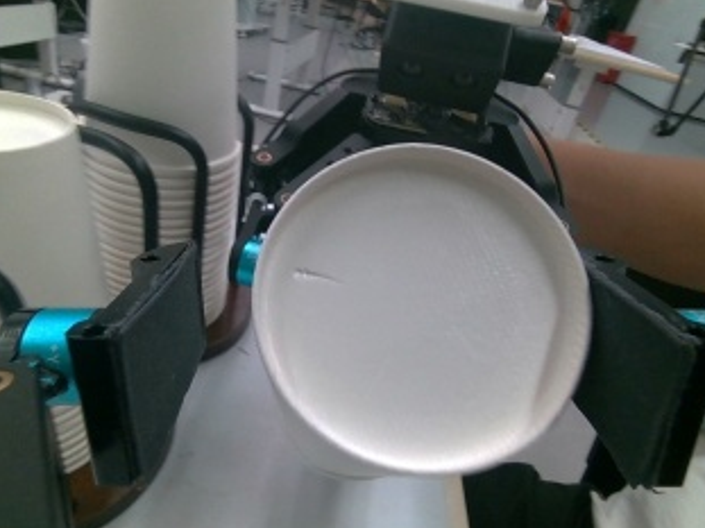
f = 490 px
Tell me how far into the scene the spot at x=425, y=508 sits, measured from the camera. Roughly 22.8cm.
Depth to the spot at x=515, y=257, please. Roughly 9.0cm.
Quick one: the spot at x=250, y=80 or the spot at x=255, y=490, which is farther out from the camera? The spot at x=250, y=80.
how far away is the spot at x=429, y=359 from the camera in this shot Roughly 9.6cm.
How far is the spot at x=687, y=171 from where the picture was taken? Roughly 32.4cm.
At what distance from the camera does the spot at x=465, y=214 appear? Roughly 9.1cm.
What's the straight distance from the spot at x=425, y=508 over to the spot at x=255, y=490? Roughly 7.9cm.
